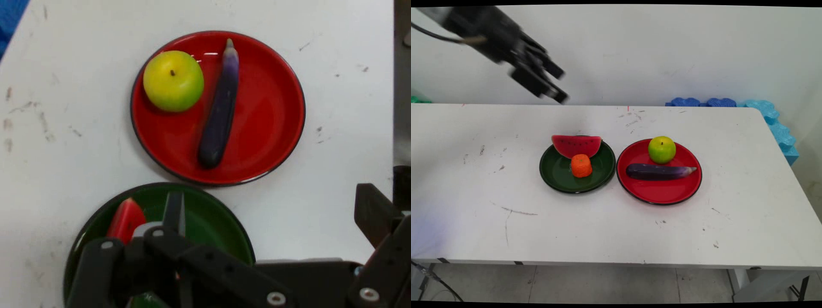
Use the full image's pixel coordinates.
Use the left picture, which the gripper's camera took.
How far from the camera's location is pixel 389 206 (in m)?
0.153

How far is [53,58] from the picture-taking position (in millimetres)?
575

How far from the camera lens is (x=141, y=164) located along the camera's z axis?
20.30 inches

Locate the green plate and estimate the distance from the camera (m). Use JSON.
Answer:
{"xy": [211, 219], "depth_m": 0.470}

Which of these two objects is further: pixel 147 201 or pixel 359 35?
pixel 359 35

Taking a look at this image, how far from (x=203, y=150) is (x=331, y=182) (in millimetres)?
177

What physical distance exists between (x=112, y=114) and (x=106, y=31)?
0.143 m

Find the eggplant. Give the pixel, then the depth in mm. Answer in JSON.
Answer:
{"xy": [219, 109], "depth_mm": 509}

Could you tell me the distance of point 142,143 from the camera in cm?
50.0

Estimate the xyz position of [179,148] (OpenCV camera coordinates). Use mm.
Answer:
(-35, -7, 523)

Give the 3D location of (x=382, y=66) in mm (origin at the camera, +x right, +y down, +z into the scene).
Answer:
(267, -132, 593)

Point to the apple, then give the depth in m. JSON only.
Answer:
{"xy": [172, 81], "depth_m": 0.504}

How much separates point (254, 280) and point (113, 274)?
0.043 m

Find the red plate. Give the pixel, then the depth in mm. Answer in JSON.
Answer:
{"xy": [269, 128], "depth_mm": 538}

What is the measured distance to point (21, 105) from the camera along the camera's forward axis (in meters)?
0.543

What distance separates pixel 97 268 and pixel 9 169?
1.472ft

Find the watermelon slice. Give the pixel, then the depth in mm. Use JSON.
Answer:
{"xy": [126, 220], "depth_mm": 411}

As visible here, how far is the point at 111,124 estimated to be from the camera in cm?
53.7

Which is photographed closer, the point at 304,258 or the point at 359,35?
the point at 304,258

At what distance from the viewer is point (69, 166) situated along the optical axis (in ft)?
1.675

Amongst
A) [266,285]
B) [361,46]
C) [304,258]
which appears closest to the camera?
[266,285]

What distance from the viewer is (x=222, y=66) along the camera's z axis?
57.5 cm
